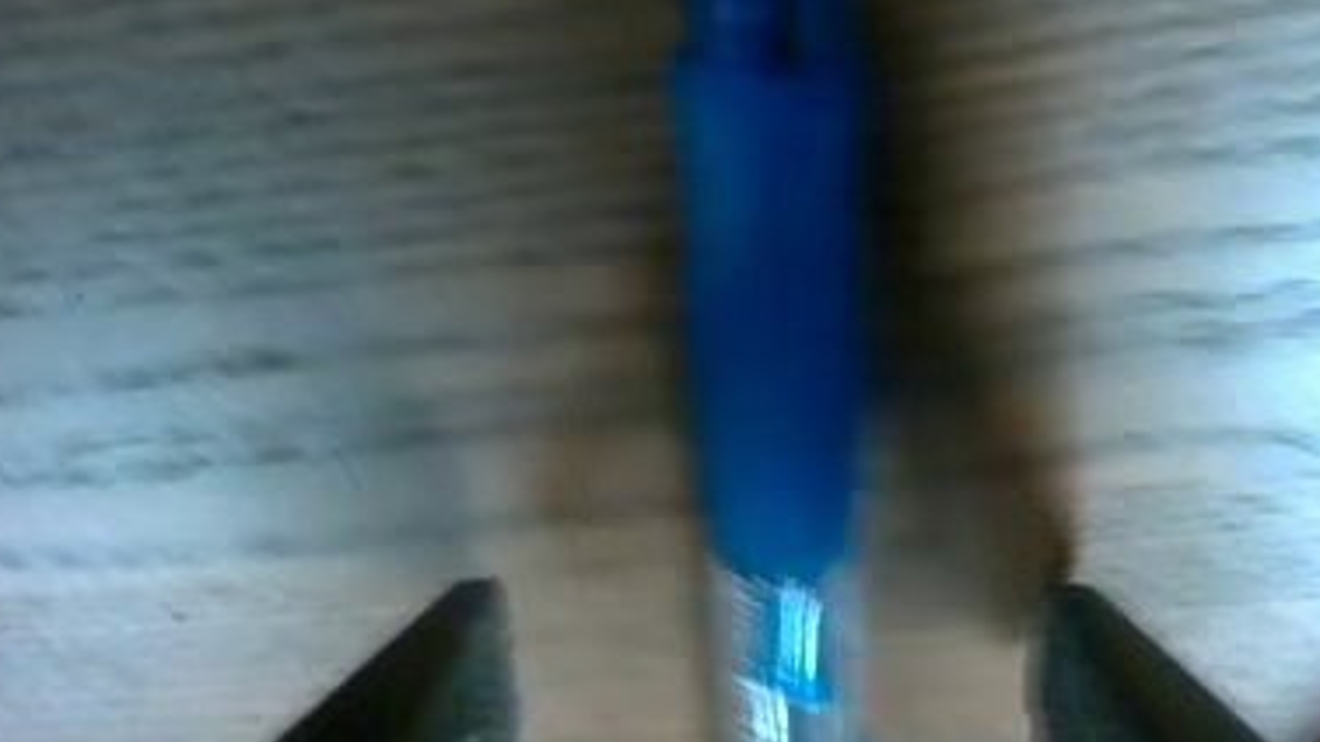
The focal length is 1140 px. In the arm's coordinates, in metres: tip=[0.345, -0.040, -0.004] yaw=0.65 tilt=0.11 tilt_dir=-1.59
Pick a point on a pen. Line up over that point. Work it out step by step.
Pen: pixel (772, 299)
Where the gripper would land: (775, 637)
Gap right in the picture: about 0.000 m
Gap up in the picture: about 0.036 m
Picture right, in the arm's axes = (cos(yaw), sin(yaw)) = (cos(0.65), sin(0.65)) = (0.796, 0.605)
Picture up, in the arm's axes = (-sin(yaw), cos(yaw)) = (-0.605, 0.796)
Move = gap right * picture right + gap up * picture up = 0.000 * (0.796, 0.605) + 0.036 * (-0.605, 0.796) = (-0.022, 0.029) m
Goal = tip + move = (0.345, -0.040) + (-0.022, 0.029) = (0.323, -0.011) m
Distance to move = sqrt((-0.022)^2 + 0.029^2) = 0.036 m
Already lined up (within 0.02 m)? 0.036 >= 0.02, so no
